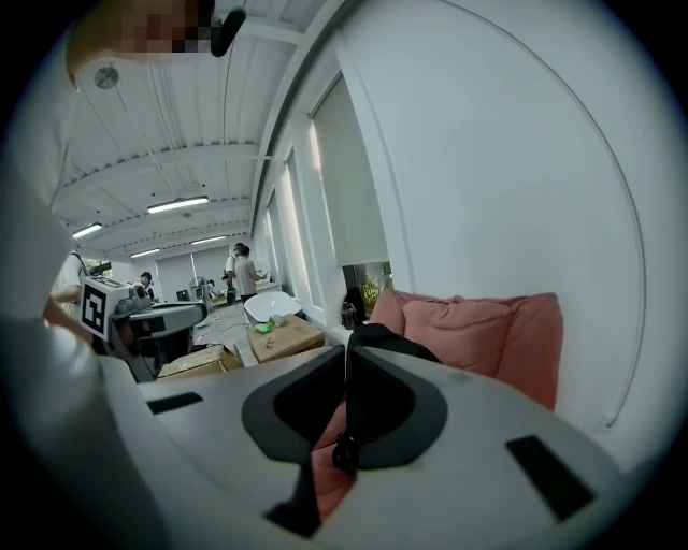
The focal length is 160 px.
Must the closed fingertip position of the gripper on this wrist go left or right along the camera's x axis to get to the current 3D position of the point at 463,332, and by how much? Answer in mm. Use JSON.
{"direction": "right", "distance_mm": 359}

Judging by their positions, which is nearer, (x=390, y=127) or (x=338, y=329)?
(x=390, y=127)

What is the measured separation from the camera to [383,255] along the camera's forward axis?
102.3 centimetres

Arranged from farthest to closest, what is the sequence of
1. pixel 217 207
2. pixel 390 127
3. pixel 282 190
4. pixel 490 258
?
1. pixel 217 207
2. pixel 282 190
3. pixel 390 127
4. pixel 490 258

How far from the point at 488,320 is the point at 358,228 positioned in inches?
38.32

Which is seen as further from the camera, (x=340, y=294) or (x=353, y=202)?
(x=340, y=294)

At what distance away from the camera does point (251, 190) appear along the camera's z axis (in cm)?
358.7

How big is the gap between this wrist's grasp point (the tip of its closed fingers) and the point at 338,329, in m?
1.51

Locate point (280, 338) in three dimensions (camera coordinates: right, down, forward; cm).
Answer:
(-50.7, 55.9, 118.6)

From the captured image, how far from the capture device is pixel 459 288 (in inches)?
19.32

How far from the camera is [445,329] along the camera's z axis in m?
0.44

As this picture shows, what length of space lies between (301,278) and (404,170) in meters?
2.10

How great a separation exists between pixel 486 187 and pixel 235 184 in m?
4.31

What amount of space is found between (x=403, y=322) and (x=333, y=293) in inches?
37.89

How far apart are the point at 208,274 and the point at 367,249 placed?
6.62 m

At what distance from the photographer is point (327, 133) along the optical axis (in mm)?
1226

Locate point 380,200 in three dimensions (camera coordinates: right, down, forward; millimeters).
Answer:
(163, -308, 685)

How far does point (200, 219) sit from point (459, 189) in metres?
5.91

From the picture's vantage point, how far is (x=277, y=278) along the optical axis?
3987mm

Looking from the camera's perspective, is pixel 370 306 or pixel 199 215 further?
pixel 199 215

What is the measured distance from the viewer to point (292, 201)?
2.30 meters

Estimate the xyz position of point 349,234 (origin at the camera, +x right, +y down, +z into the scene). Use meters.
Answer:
(0.049, -0.271, 1.263)

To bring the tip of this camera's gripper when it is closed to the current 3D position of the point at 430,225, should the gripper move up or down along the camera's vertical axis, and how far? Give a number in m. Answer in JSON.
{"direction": "up", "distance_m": 0.213}

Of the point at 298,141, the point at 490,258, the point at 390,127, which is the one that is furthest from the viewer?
the point at 298,141

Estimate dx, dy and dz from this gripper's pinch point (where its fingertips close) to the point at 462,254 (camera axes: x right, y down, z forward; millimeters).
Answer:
(399, -102, 357)

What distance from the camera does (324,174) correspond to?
1.40 m

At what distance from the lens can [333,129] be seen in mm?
1142
